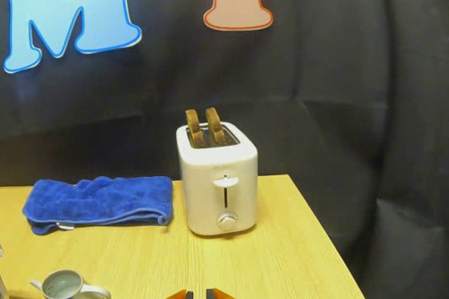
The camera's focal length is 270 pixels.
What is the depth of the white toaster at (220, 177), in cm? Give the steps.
Actual size ~ 11.6 cm
Edges: (182, 182), (256, 173)
Apparent size = sqrt((256 - 182)**2 + (182 - 173)**2) = 75 px
Depth = focal length * actual size / apparent size = 270 * 11.6 / 75 = 41.8 cm
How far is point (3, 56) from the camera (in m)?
0.48
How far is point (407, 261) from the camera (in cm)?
43.6
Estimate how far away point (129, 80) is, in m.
0.55
